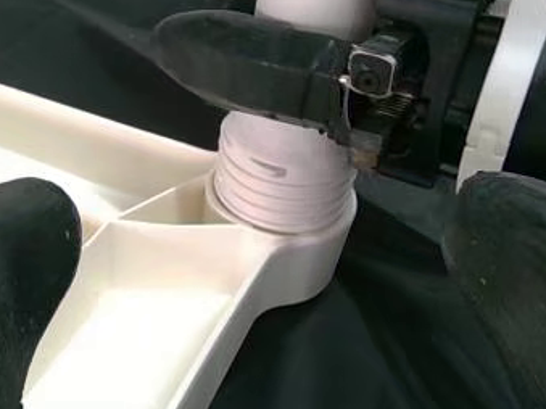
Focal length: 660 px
**Question:** How much more depth does the spot at pixel column 213, row 393 have than the spot at pixel column 492, row 8? Reply in plain English.
**Answer:** Approximately 49 mm.

**Question:** The spot at pixel column 356, row 21 and the spot at pixel column 213, row 393: distance? Reply in plain English.
**Answer:** 125 mm

**Question:** which one is more distant the spot at pixel column 482, row 97 or the spot at pixel column 256, row 226
Reply in plain English.
**Answer:** My answer is the spot at pixel column 256, row 226.

**Question:** What is the depth value of the spot at pixel column 387, row 293? Reply in plain English.
**Answer:** Roughly 281 mm.

**Question:** Tell me how far into the scene the spot at pixel column 356, row 21 sits, measured from the camera. Reply in plain English.
**Answer:** Roughly 188 mm from the viewpoint.

**Question:** How far off is the spot at pixel column 504, row 343 from whoever took this picture? Reply in plain English.
**Answer:** The camera is 89 mm from the spot at pixel column 504, row 343.

